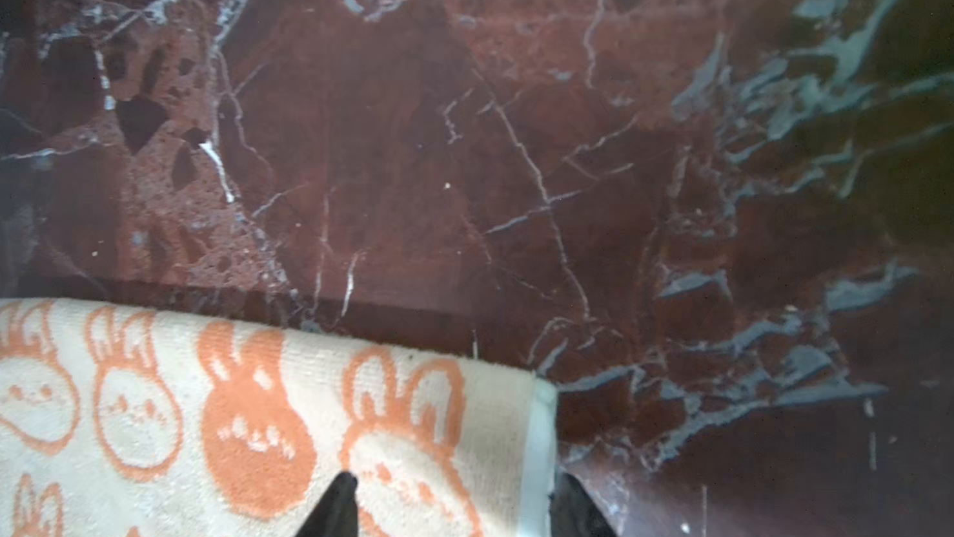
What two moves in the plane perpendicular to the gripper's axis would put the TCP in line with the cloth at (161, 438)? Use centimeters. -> 10.8 cm left / 5.0 cm down
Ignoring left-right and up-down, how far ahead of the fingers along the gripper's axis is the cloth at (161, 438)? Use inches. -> 2.3 in
